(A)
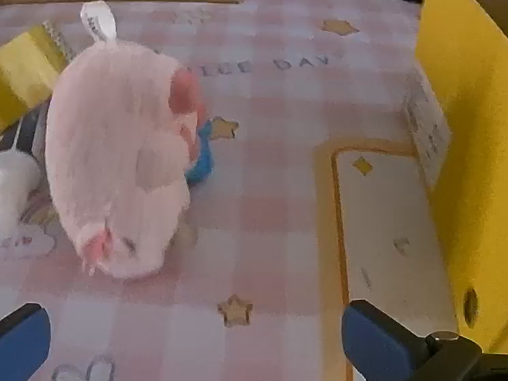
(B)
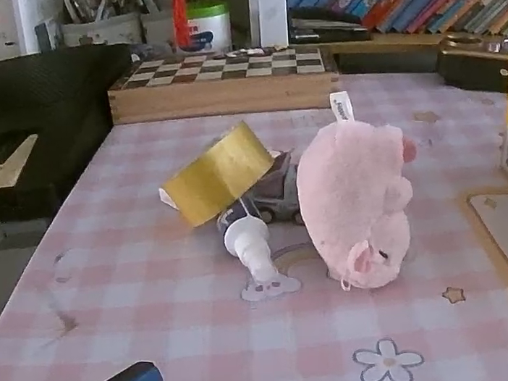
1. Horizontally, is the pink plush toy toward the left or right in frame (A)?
left
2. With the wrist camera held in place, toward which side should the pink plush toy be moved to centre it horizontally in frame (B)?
left
